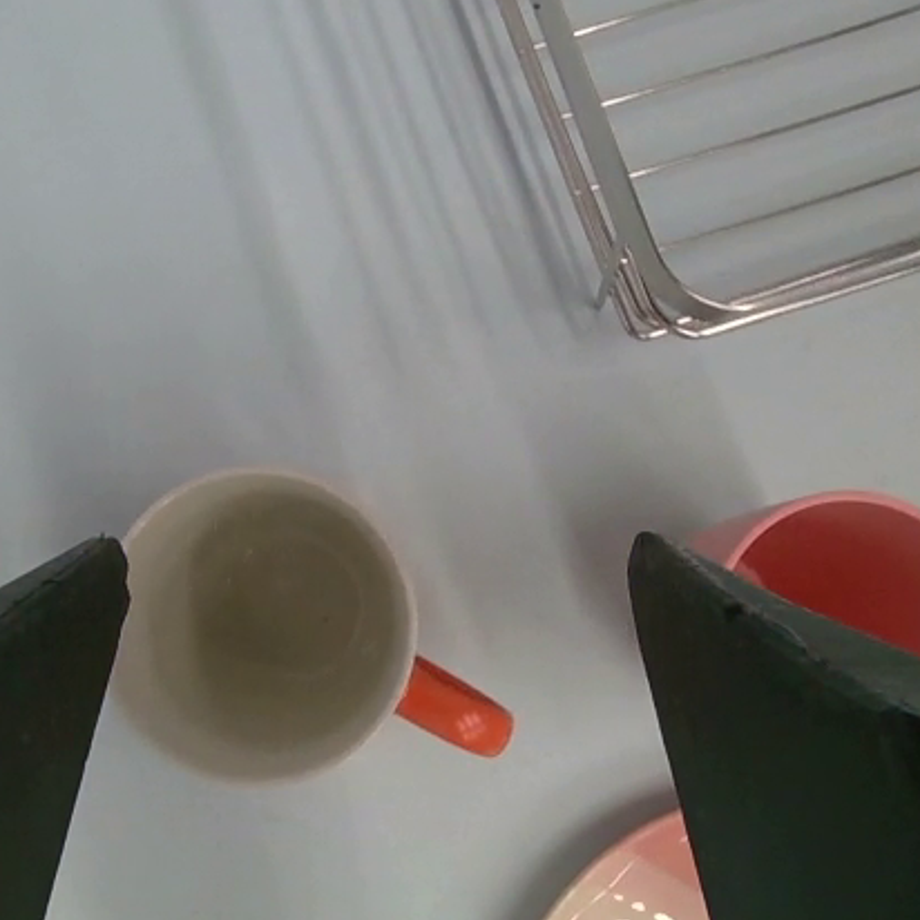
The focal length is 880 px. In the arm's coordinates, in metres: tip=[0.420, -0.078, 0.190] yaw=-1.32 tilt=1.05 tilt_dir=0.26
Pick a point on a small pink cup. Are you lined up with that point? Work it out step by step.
Small pink cup: at (860, 559)
Where the gripper would land if lowered straight down: (382, 571)
Offset right in the image ≈ 0.141 m
Offset up in the image ≈ 0.003 m
Image right, in the arm's axes = (cos(yaw), sin(yaw)) = (cos(-1.32), sin(-1.32)) = (0.248, -0.969)
Image up, in the arm's axes = (-sin(yaw), cos(yaw)) = (0.969, 0.248)
Move = offset right × image right + offset up × image up = 0.141 × (0.248, -0.969) + 0.003 × (0.969, 0.248) = (0.038, -0.136) m
New position = tip + move = (0.420, -0.078) + (0.038, -0.136) = (0.458, -0.214) m
Distance to move = √(0.038² + (-0.136)²) = 0.141 m
Lined up (within 0.02 m)? 0.141 ≥ 0.02, so no
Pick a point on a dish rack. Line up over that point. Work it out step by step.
Dish rack: at (807, 110)
Where the gripper would land if lowered straight down: (382, 571)
Offset right in the image ≈ 0.167 m
Offset up in the image ≈ 0.182 m
Image right, in the arm's axes = (cos(yaw), sin(yaw)) = (cos(-1.32), sin(-1.32)) = (0.248, -0.969)
Image up, in the arm's axes = (-sin(yaw), cos(yaw)) = (0.969, 0.248)
Move = offset right × image right + offset up × image up = 0.167 × (0.248, -0.969) + 0.182 × (0.969, 0.248) = (0.218, -0.117) m
New position = tip + move = (0.420, -0.078) + (0.218, -0.117) = (0.638, -0.195) m
Distance to move = √(0.218² + (-0.117)²) = 0.247 m
Already lined up (within 0.02 m)? 0.247 ≥ 0.02, so no
